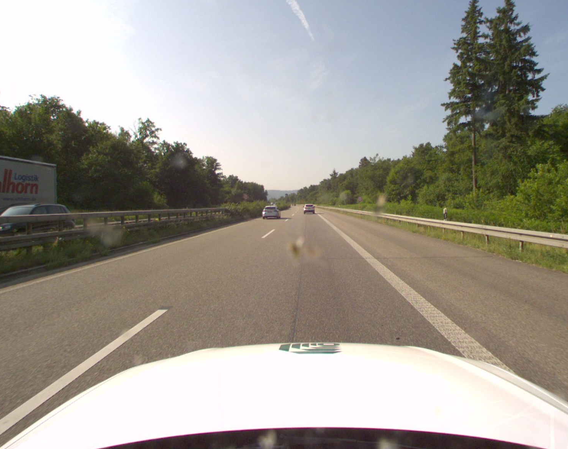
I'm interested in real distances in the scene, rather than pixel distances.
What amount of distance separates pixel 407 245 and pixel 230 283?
792 centimetres

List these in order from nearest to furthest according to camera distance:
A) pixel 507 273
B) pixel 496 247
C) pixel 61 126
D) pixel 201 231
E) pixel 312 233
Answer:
pixel 507 273, pixel 496 247, pixel 312 233, pixel 201 231, pixel 61 126

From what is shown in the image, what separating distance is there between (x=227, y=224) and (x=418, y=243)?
19383 mm

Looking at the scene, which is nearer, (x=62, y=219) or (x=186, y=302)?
(x=186, y=302)

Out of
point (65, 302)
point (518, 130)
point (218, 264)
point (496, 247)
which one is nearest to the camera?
point (65, 302)

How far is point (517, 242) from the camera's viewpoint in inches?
476

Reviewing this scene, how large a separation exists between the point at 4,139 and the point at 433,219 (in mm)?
51273

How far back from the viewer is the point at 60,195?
22420mm

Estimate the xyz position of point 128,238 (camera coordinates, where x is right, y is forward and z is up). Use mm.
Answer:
(-5818, 14491, -485)

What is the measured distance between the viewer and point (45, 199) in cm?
2122

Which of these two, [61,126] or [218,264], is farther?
[61,126]

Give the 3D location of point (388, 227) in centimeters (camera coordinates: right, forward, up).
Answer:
(675, 2327, -18)

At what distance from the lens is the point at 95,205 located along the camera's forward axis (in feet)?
189

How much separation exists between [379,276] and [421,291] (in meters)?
1.51

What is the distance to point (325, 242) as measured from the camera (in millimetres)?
14881

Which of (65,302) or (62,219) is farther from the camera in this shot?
(62,219)

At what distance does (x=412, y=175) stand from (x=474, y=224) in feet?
147

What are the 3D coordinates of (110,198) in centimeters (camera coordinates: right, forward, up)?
(-2747, 6100, 414)

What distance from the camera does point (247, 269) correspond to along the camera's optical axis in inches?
353

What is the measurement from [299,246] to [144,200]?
216 ft

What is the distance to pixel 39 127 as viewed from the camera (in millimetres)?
55188

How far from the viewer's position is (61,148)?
61.3 meters

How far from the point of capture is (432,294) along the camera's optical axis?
6.16 meters
